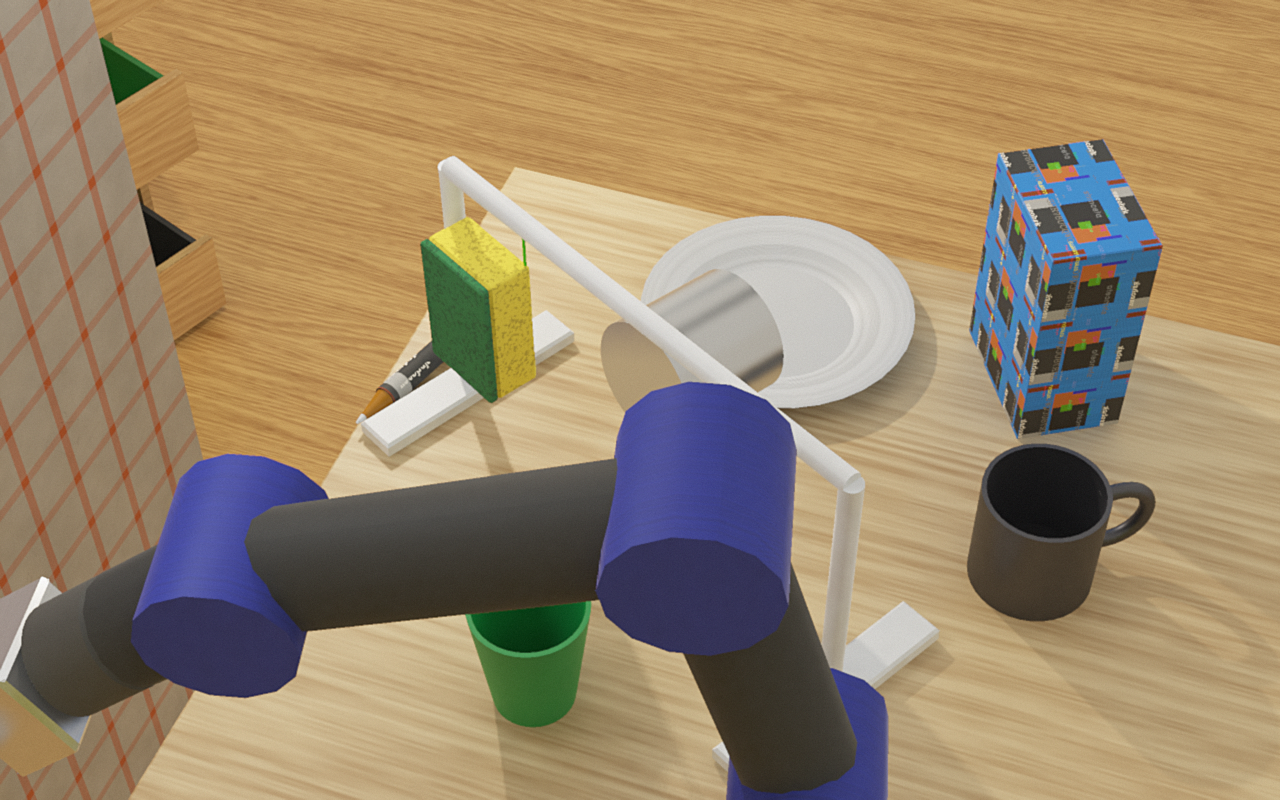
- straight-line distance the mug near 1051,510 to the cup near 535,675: 0.36 m
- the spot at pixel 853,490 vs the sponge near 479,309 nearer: the spot at pixel 853,490
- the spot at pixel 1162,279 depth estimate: 2.63 m
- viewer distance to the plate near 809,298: 1.41 m
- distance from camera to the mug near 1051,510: 1.26 m
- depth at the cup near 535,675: 1.12 m
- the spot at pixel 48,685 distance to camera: 0.96 m
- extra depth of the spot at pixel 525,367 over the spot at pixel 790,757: 0.34 m
